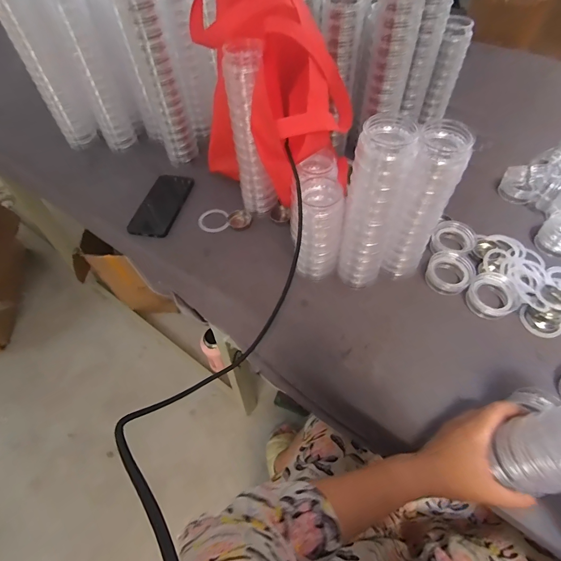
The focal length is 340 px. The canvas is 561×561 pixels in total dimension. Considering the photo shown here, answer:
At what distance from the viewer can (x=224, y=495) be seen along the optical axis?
3.500ft

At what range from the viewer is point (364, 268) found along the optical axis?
0.54m

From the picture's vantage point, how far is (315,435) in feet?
1.96

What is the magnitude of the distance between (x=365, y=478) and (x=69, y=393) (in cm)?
118.9

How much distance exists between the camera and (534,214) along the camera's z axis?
641 millimetres

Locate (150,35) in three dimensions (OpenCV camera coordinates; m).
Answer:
(-0.217, -0.408, 0.572)

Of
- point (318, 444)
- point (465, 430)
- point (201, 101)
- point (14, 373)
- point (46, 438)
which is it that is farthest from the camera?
point (14, 373)

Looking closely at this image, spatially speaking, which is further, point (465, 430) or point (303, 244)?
point (303, 244)

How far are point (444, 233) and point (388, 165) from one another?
0.28 metres

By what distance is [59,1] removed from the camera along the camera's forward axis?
584mm

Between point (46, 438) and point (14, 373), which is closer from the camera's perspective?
point (46, 438)

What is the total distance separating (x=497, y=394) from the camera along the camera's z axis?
0.45 m

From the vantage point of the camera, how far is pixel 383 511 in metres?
0.35

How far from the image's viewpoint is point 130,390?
1187 mm

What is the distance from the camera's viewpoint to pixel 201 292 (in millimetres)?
589

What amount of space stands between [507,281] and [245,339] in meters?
0.41

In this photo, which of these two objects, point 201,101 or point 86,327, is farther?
point 86,327

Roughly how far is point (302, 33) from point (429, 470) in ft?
1.72

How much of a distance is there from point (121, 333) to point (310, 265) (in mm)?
1010

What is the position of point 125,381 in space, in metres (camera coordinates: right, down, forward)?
(-0.546, 0.355, 1.208)

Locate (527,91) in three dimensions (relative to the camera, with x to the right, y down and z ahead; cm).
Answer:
(77.4, -59.1, 107.4)

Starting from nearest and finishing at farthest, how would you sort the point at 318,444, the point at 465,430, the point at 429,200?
1. the point at 465,430
2. the point at 429,200
3. the point at 318,444

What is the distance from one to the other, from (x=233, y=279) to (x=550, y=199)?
59.4 cm
